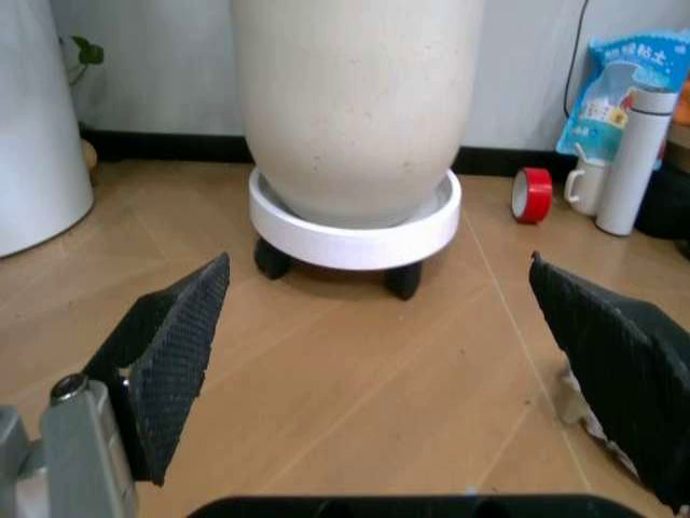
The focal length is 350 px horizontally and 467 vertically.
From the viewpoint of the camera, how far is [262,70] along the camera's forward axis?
46.8 centimetres

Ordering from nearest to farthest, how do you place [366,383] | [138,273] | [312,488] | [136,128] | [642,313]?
[642,313], [312,488], [366,383], [138,273], [136,128]

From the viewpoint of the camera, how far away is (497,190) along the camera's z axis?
0.92 m

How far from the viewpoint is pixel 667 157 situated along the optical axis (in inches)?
29.10

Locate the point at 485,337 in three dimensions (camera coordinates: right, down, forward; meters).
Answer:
(0.215, 0.085, 0.526)

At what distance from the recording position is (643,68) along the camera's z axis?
0.78 metres

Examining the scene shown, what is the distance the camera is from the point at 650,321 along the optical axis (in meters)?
0.08

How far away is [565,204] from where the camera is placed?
2.853 feet

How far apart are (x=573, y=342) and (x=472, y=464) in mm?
325

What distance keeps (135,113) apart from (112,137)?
8.9cm

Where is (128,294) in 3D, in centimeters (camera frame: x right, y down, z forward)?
(-36.1, 4.1, 58.0)

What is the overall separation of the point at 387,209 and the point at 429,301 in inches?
5.92

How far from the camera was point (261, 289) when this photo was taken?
0.60 meters

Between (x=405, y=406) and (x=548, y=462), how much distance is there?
0.16 m

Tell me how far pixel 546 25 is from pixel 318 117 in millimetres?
749

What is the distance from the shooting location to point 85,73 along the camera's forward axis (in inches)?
37.94

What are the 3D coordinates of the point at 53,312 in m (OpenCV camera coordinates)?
(-0.457, 0.060, 0.540)

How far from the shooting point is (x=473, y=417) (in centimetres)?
42.6

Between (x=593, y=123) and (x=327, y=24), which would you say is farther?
(x=593, y=123)

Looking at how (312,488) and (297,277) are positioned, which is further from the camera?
(297,277)

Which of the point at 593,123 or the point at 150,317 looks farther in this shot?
the point at 593,123

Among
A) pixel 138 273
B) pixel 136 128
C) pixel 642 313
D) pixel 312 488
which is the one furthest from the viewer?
pixel 136 128

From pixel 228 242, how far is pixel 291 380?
1.088 ft
